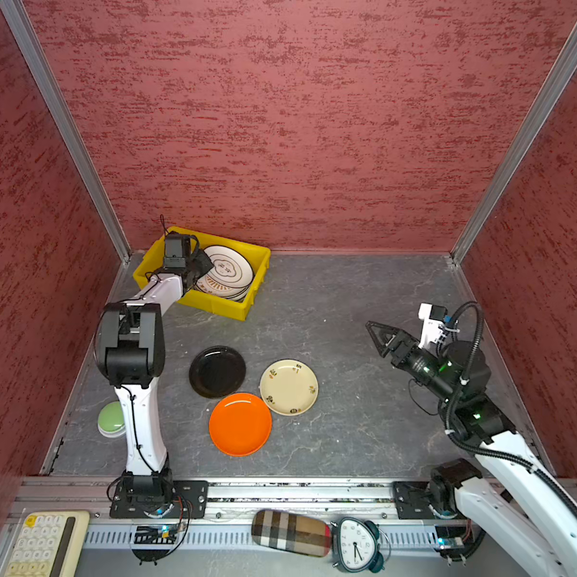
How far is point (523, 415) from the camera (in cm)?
93.4
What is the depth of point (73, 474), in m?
0.79
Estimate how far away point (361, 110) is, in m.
0.89
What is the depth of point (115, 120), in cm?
92.5
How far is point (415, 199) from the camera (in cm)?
111.8
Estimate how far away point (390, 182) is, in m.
1.06
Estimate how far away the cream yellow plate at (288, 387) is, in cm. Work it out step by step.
Physical span ~ 15.8 cm
Edge pixels: (258, 387), (319, 387)
Span in the image = 319 - 258 = 61 px
Focal length ~ 350 px
Distance = focal length * physical span / span in the image = 350 * 15.8 / 61 = 90.7 cm
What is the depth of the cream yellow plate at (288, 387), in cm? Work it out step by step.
Physical span ~ 15.3 cm
Edge pixels: (288, 358), (288, 416)
Span in the image = 416 - 358 = 58 px
Distance = focal length * physical span / span in the image = 350 * 15.3 / 58 = 92.3 cm
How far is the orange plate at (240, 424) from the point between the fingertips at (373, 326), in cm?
40.1
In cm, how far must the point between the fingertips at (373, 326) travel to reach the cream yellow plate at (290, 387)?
29.9
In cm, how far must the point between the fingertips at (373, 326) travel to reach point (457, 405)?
22.5
